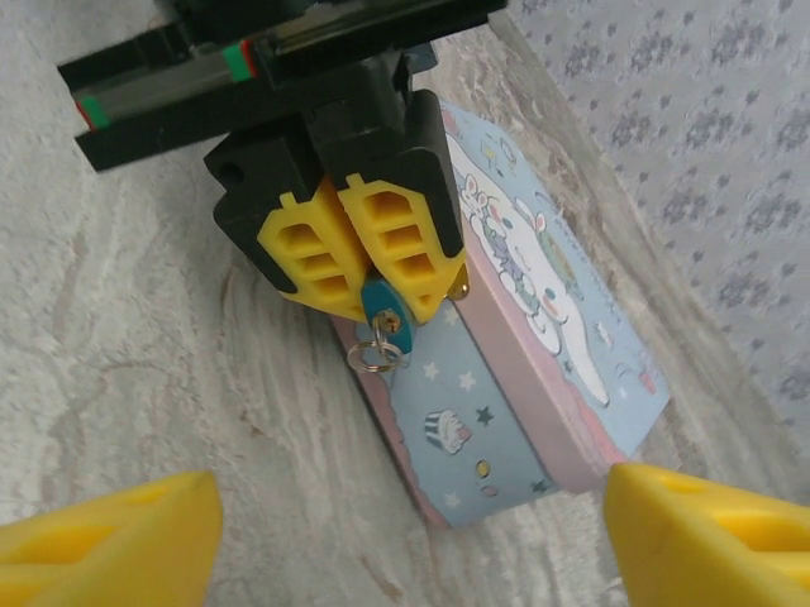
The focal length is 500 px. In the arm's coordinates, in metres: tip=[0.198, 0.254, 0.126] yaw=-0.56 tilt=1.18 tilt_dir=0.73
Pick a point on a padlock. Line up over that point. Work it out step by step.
Padlock: at (384, 309)
Where the gripper would land: (230, 574)
Error right in the image ≈ 0.006 m
Error up in the image ≈ 0.058 m
Image right, in the arm's axes = (cos(yaw), sin(yaw)) = (cos(-0.56), sin(-0.56)) = (0.847, -0.531)
Image up, in the arm's axes = (-sin(yaw), cos(yaw)) = (0.531, 0.847)
Move = error right · image right + error up · image up = 0.006 · (0.847, -0.531) + 0.058 · (0.531, 0.847) = (0.036, 0.046) m
Goal = tip + move = (0.198, 0.254) + (0.036, 0.046) = (0.234, 0.300) m
Length of the move = √(0.036² + 0.046²) = 0.058 m
Lined up before moving (within 0.02 m)? 0.058 ≥ 0.02, so no
